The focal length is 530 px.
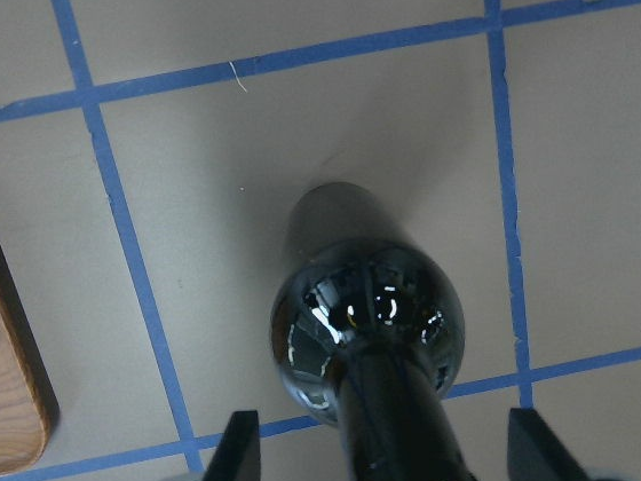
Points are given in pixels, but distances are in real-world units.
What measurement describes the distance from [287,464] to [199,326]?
12.2 cm

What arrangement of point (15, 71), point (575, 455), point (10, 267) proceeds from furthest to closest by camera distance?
point (575, 455) > point (10, 267) > point (15, 71)

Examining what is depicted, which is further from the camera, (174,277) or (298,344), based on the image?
(174,277)

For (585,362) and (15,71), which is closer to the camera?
(15,71)

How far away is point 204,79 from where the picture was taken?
1.017 feet

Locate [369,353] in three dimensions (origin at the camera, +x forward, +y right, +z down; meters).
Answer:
(0.159, 0.015, 0.034)

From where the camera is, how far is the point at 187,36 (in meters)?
0.303

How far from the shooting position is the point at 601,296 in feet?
1.164

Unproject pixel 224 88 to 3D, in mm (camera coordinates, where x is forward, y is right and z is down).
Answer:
(312, -56, -89)

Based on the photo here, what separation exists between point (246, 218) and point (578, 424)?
283 mm

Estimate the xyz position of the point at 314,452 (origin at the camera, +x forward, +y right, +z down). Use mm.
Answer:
(379, -4, 152)

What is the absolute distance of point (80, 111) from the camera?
0.313 m

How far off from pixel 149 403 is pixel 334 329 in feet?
0.796

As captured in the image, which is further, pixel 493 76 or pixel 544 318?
pixel 544 318

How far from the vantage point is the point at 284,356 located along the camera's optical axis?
0.182 meters

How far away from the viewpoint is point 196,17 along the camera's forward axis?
301 mm

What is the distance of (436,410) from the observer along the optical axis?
13.5 centimetres

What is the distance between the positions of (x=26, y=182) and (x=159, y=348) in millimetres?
130

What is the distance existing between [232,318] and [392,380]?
0.726 feet

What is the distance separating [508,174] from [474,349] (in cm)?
12.2

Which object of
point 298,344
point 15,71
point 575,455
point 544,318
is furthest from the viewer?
point 575,455

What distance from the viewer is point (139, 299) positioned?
344 mm

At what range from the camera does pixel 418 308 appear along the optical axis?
6.86 inches
